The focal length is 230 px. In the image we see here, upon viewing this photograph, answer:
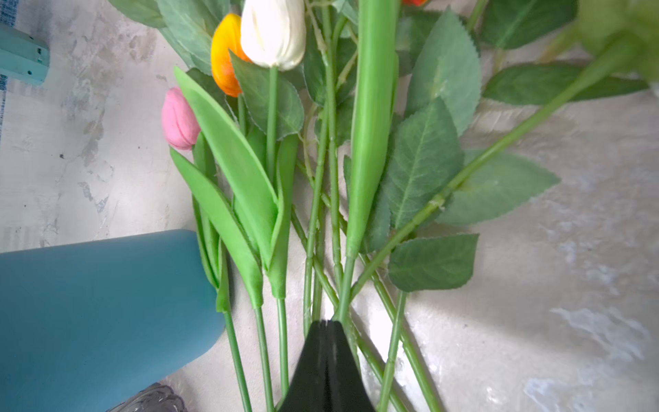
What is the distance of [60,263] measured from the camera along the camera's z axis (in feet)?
0.378

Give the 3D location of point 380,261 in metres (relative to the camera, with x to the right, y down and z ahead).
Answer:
(0.031, 0.030, 0.130)

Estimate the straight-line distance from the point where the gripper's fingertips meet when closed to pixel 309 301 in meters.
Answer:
0.066

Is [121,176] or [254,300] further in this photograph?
[121,176]

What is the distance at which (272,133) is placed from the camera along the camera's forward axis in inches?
5.27

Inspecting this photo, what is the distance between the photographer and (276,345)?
0.176 metres

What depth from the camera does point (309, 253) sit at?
0.505 feet

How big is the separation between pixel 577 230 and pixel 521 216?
2.2cm

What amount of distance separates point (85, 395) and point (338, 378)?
0.423 feet

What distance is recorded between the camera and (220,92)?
0.561ft

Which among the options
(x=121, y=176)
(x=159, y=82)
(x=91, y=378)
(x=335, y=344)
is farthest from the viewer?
(x=121, y=176)

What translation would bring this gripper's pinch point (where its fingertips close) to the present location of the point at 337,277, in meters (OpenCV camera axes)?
(0.007, -0.006, 0.055)

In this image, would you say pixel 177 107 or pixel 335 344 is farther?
pixel 177 107

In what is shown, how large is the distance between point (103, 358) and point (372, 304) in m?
0.143

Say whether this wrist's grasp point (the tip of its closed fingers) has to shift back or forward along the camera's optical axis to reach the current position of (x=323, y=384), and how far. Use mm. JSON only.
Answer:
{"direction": "back", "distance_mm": 31}

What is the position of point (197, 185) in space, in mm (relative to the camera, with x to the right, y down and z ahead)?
(-85, -11, 154)

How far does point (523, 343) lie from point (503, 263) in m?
0.038

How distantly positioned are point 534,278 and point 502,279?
14 mm

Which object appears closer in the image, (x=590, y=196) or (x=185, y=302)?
(x=590, y=196)

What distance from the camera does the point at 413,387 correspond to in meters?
0.136

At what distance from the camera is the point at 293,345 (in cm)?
17.0

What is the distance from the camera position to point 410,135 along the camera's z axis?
0.118 m

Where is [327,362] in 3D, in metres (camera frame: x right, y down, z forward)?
(0.001, 0.046, 0.072)

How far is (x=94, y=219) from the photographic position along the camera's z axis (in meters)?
0.282

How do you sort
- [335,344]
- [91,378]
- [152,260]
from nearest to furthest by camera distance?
[335,344]
[91,378]
[152,260]

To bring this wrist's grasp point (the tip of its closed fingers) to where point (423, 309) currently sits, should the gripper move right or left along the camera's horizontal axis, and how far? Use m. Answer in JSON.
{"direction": "right", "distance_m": 0.057}

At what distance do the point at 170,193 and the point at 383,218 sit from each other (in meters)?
0.211
